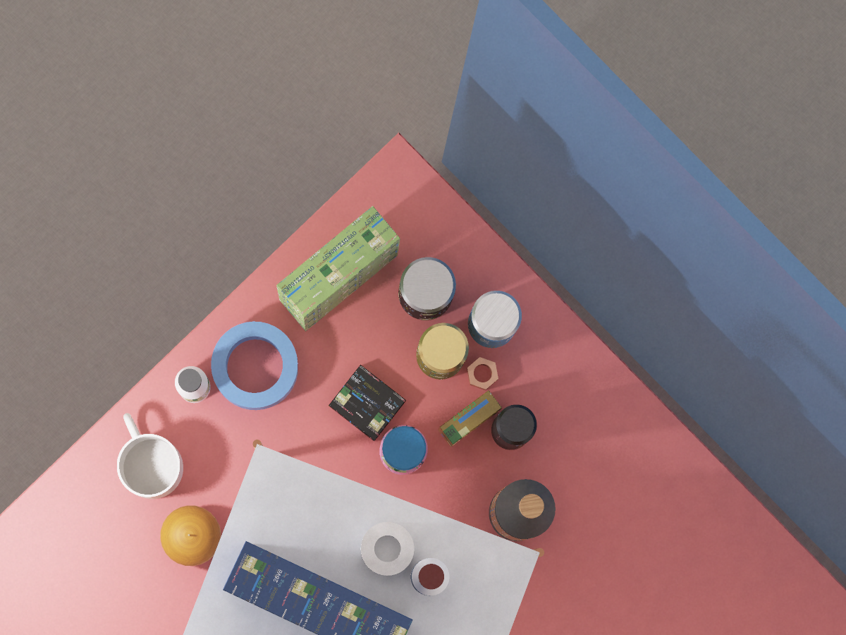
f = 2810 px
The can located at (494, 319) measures 0.2 feet across.
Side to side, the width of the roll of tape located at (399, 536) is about 0.2 feet.
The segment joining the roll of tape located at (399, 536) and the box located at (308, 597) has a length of 0.6 feet.
